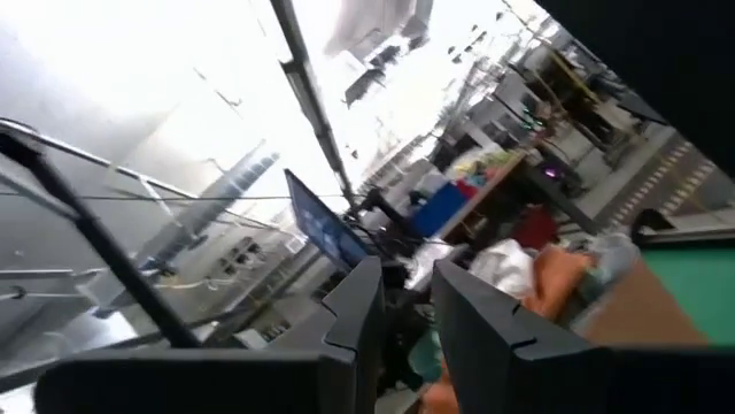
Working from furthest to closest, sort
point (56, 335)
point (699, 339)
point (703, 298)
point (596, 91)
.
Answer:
point (596, 91) > point (56, 335) > point (703, 298) > point (699, 339)

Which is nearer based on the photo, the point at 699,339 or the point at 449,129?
the point at 699,339

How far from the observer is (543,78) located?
5204 mm

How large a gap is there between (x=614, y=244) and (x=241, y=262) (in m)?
5.58

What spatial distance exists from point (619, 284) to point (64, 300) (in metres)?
5.21

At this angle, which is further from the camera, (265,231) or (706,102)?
(265,231)

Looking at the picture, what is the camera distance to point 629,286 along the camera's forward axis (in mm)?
335

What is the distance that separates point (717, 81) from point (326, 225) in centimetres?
169.2

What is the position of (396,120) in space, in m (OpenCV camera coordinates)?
(0.377, -1.342, 5.672)

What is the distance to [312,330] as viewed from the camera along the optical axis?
6.3 cm

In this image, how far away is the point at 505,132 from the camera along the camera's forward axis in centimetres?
530.0

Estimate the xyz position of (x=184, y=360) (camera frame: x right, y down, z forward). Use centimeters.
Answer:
(-1.7, 1.4, 3.4)

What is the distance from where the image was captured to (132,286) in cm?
74.4

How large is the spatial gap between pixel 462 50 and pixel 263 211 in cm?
387.1

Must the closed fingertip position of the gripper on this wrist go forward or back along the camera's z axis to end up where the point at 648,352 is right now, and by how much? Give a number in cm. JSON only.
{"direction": "back", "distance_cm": 7.4}

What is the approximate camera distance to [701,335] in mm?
334

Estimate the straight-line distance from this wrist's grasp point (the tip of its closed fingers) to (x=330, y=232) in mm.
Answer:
1109

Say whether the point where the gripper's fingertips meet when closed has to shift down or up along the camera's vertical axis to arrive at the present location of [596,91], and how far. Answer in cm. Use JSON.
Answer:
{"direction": "up", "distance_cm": 157.3}

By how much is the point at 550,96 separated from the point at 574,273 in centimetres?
554.8

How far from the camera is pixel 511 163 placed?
3156 millimetres

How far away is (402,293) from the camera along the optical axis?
0.63 m

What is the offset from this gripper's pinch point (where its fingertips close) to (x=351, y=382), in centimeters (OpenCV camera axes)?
(-1.4, 0.9, -5.1)

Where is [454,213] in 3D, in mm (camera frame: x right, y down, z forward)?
(687, 44, 3105)

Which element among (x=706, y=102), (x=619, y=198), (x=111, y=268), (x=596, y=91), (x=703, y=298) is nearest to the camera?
(x=703, y=298)

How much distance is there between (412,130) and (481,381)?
5.81 m

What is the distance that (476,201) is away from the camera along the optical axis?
313.1 cm

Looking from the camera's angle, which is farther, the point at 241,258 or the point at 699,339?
the point at 241,258
